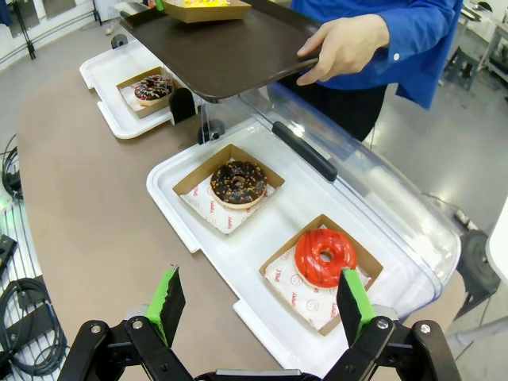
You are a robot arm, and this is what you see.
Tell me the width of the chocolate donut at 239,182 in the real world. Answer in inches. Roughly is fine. 4 inches
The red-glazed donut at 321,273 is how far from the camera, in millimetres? 386 millimetres
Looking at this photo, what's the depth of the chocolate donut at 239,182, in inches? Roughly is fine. 19 inches
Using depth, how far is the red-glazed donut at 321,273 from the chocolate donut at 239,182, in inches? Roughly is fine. 8 inches
